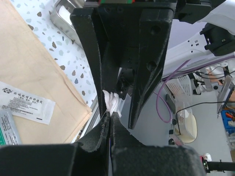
[request] How far from the camera would you say the small white gauze at (110, 102) is?
[reply] 14.8 cm
[request] how far away is the small white gauze at (110, 102) from the spot at (117, 120)
[reply] 3.7 cm
[request] So which is further, the spot at (184, 29) or the spot at (163, 26)?
[reply] The spot at (184, 29)
[request] please estimate depth for the spot at (117, 120)
[reply] 11.4 cm
[request] Estimate the camera's range to the spot at (27, 128).
[reply] 29.8 cm
[request] quick q: the spot at (206, 129) under 90 cm from the cam?
[reply] No
[request] Is it the case that the spot at (198, 92) lies farther from the camera than the spot at (138, 123)?
[reply] Yes
